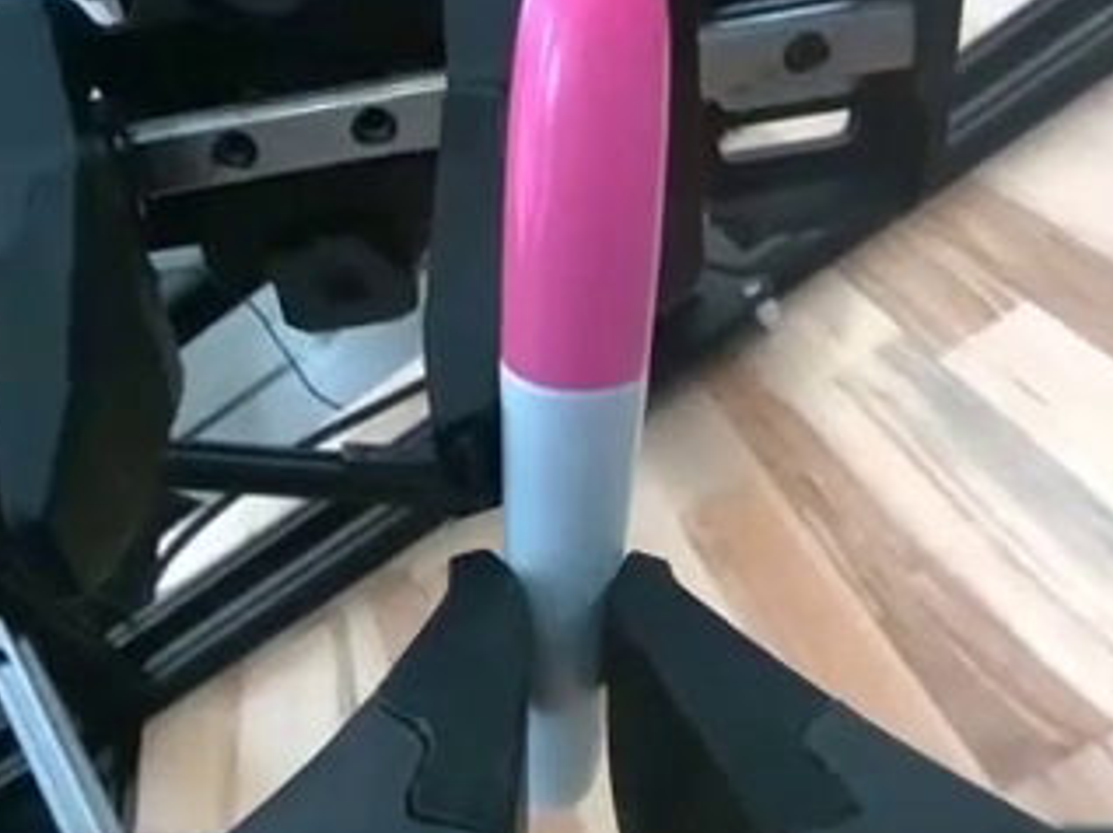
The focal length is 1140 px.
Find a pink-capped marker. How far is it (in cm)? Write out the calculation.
Pixel: (582, 215)
Opposite edges: (501, 330), (648, 336)
Size in the image = √((648 - 501)² + (336 - 330)²) = 147 px
Actual size ≈ 1.1 cm
Depth = focal length · actual size / size in the image = 1140 · 1.1 / 147 = 8.5 cm
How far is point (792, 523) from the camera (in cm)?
46.6
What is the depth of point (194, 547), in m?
0.710
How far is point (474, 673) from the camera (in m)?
0.079
